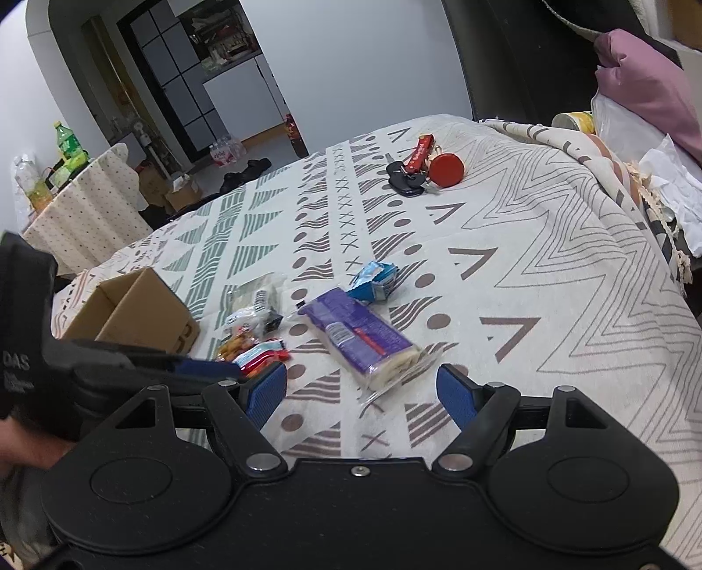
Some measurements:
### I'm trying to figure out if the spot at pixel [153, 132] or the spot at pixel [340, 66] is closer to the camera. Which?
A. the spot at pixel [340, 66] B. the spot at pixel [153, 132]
A

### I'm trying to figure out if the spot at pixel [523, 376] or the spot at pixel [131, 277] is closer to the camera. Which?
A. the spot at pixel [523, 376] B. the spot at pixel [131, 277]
A

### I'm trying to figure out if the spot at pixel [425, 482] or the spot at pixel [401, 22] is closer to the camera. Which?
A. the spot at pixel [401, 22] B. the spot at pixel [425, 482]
B

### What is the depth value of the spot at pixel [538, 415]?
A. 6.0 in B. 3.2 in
B

